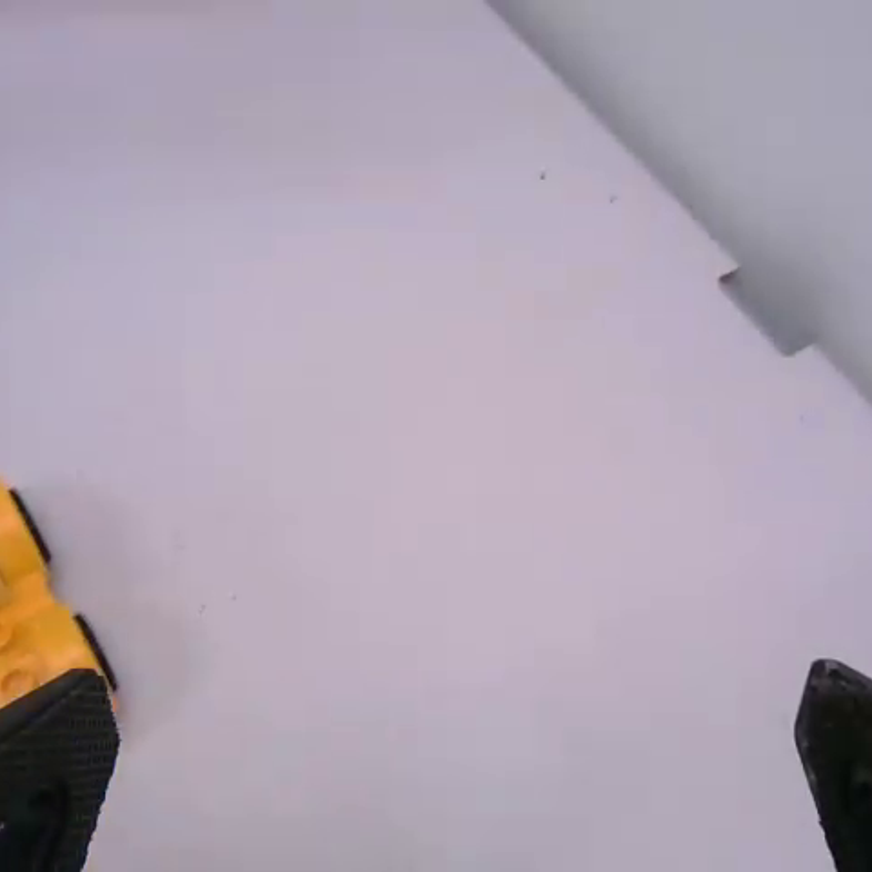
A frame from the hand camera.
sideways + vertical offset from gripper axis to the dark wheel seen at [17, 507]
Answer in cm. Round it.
left 13 cm and down 4 cm
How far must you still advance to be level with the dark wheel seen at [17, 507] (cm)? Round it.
12 cm
